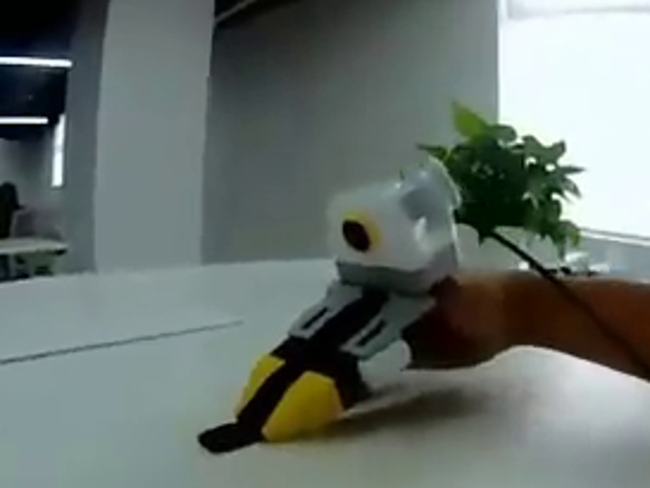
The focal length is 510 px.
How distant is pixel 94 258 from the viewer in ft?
8.285

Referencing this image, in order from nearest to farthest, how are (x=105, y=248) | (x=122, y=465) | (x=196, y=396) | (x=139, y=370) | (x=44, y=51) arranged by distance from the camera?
(x=122, y=465), (x=196, y=396), (x=139, y=370), (x=105, y=248), (x=44, y=51)

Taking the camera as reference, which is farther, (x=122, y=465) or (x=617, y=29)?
(x=617, y=29)

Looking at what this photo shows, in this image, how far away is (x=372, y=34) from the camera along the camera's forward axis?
2.917m

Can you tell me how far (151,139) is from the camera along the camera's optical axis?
2.678 m

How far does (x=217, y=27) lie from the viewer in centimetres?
393.7

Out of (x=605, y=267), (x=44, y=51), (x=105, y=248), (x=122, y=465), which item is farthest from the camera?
(x=44, y=51)

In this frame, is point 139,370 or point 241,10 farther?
point 241,10

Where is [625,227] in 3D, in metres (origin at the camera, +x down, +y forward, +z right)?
(-0.134, 2.081, 1.402)

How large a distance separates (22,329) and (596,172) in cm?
239.6

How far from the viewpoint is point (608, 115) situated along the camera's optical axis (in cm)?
212.3

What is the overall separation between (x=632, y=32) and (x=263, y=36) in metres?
2.530

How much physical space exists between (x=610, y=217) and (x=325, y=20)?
215.6cm

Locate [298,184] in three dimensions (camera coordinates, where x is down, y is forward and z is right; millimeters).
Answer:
(-397, 3348, -171)

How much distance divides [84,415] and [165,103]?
8.858ft

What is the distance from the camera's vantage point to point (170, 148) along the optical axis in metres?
2.764

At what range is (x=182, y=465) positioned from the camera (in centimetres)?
23.3

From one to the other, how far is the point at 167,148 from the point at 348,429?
2.701 m

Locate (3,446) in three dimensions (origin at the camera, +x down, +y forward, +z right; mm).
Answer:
(107, 228, -184)

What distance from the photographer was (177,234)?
284.7 centimetres

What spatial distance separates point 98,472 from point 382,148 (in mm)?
2795

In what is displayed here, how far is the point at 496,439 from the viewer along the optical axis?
0.281m

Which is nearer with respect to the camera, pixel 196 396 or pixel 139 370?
pixel 196 396
